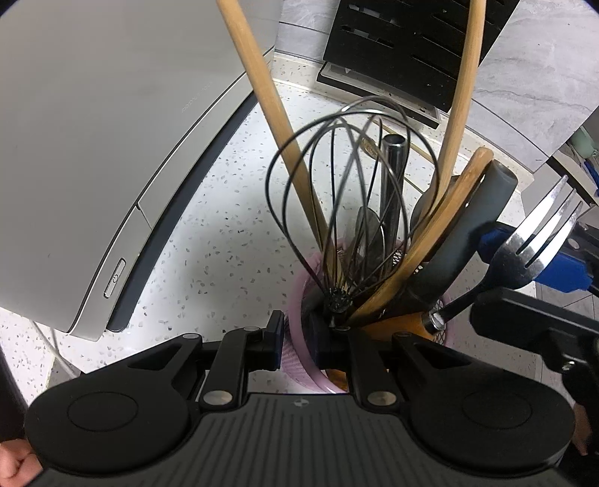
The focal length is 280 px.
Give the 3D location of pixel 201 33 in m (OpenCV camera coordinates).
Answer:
(-0.067, -0.145, 0.138)

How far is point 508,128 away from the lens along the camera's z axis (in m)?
0.296

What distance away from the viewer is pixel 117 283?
16.8 centimetres

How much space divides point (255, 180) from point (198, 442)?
24.7 centimetres

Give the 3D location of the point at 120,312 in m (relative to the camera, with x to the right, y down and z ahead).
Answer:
(-0.142, 0.050, 0.184)

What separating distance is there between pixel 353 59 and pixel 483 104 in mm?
193

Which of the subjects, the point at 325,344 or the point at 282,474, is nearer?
the point at 282,474

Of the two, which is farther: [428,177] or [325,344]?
[428,177]

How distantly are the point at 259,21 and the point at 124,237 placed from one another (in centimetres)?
23.6

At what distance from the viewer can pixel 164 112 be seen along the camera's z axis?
15.0 centimetres

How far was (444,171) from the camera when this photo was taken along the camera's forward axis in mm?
101

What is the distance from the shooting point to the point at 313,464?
1.51 inches

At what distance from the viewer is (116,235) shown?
150mm

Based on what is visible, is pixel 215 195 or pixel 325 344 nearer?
pixel 325 344

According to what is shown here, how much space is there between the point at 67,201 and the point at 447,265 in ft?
0.568

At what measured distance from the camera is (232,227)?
23.9cm

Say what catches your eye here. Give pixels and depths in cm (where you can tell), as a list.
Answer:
- pink mesh utensil holder (295,299)
- fork (531,244)
- wire whisk (347,209)
- grey appliance (93,131): 9.5 cm

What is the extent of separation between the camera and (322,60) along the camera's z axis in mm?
315
